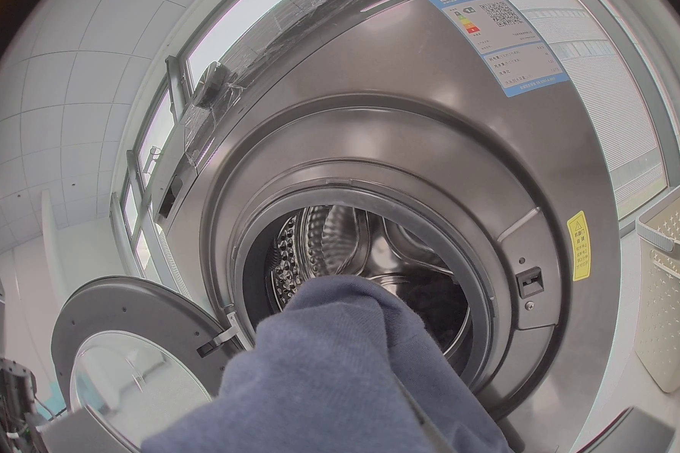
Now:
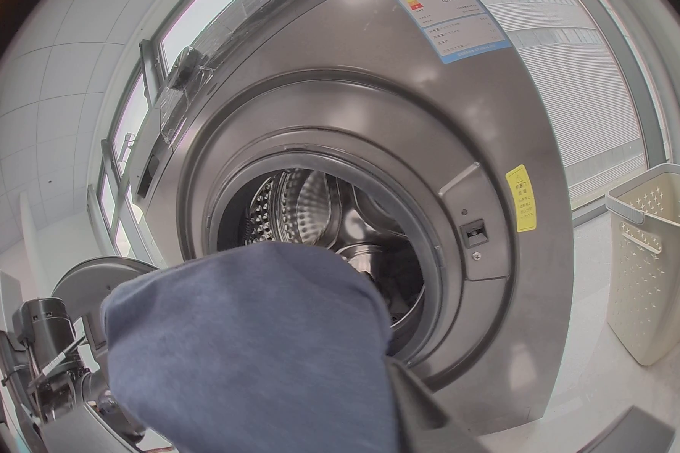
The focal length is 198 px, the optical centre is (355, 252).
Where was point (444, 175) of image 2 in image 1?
[503, 220]
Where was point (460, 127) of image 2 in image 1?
[522, 168]
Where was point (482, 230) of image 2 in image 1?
[537, 279]
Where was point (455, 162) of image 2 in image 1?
[514, 206]
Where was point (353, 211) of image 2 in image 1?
[381, 239]
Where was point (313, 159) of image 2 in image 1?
[359, 196]
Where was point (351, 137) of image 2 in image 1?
[402, 174]
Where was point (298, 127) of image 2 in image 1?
[341, 159]
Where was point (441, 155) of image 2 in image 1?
[502, 198]
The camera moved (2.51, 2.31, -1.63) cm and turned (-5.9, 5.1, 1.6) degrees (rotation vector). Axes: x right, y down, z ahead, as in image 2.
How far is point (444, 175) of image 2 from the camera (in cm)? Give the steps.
Same point in image 1: (503, 220)
Lens distortion: too large to triangulate
Depth ≈ 14.8 cm
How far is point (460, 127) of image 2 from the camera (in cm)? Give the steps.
Same point in image 1: (522, 168)
Lens distortion: too large to triangulate
Depth ≈ 12.6 cm
